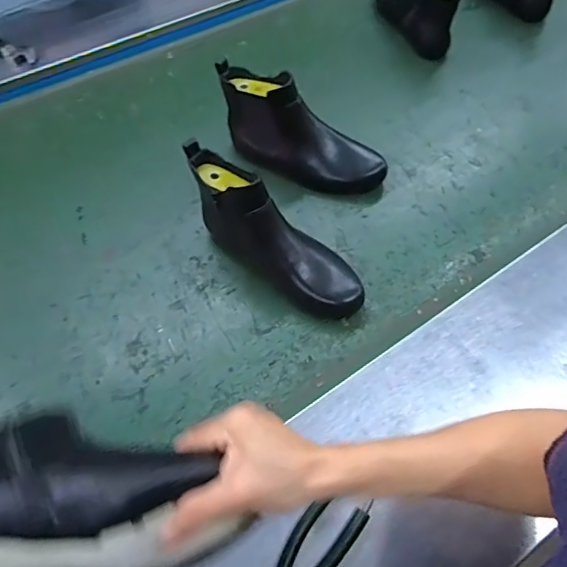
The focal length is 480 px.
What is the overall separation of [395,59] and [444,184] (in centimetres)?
36.0

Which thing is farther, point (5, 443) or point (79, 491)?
point (5, 443)

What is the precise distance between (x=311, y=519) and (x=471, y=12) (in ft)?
3.294

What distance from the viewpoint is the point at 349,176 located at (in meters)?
0.717

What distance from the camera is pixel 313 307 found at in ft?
1.999

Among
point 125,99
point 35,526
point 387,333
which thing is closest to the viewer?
point 35,526

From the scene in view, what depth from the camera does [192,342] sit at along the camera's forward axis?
611 millimetres

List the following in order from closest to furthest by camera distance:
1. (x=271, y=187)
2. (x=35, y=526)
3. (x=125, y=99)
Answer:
(x=35, y=526), (x=271, y=187), (x=125, y=99)

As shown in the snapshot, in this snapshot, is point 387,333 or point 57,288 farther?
point 57,288

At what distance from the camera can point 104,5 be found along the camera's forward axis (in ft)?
3.588

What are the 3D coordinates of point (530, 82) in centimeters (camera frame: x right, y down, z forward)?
(44.9, -36.5, 82.9)

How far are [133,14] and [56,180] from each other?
1.991ft

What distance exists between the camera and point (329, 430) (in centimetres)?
50.9

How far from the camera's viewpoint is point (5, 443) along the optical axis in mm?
390

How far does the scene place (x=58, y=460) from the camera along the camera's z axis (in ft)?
1.181

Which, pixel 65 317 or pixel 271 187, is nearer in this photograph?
pixel 65 317

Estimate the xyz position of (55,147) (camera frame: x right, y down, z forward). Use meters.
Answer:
(-0.373, -0.227, 0.812)

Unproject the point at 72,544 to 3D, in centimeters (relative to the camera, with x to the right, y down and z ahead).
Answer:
(-13.6, 16.9, 33.3)

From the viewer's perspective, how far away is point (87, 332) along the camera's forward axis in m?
0.627

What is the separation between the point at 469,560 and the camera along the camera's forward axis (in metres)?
0.452

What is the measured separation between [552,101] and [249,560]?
83.5 centimetres

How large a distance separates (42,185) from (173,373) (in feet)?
1.294

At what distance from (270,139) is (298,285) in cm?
23.8
